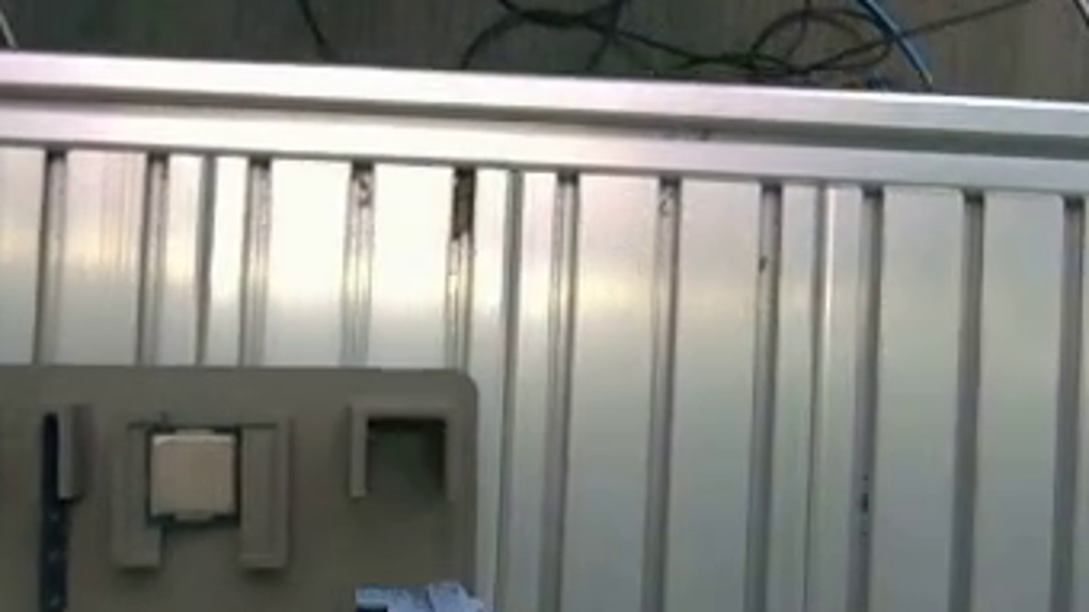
If the arm reached for the image centre instead of the grey slotted holder at (200, 607), which way would it be off from the grey slotted holder at (200, 607), right or left? Format: JSON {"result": "right"}
If only the left half of the picture were kept, would the part of the grey slotted holder at (200, 607) be cropped out? Format: JSON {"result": "no"}
